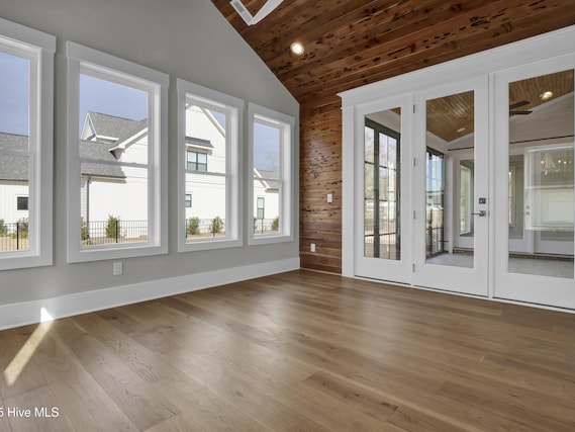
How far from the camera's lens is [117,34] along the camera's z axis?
3308 mm

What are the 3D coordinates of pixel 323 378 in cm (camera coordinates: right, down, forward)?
(21, 93, 189)

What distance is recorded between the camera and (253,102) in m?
4.66

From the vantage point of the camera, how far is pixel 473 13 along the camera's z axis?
126 inches

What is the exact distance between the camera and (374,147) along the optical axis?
456 centimetres

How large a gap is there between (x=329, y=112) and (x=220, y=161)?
186 centimetres

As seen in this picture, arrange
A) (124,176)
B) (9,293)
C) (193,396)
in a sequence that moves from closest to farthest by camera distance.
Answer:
(193,396)
(9,293)
(124,176)

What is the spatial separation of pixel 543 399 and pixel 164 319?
2.69m

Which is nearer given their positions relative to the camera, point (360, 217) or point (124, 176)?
point (124, 176)

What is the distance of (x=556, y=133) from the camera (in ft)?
10.6

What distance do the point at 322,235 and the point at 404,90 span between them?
2300mm

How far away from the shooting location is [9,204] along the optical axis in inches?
111

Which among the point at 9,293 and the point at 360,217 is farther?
the point at 360,217

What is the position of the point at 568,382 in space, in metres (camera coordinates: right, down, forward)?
(1.57, 0.93, 1.84)

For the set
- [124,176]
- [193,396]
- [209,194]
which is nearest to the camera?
[193,396]

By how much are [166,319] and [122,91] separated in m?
2.35

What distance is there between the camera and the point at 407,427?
1.47 meters

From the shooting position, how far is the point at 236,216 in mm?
4459

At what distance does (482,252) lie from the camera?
11.8 ft

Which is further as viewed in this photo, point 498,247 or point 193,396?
point 498,247

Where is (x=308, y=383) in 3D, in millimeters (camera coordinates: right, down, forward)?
(118, 927, 1836)

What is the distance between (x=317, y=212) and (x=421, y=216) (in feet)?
5.33

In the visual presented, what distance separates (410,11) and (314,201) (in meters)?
2.76
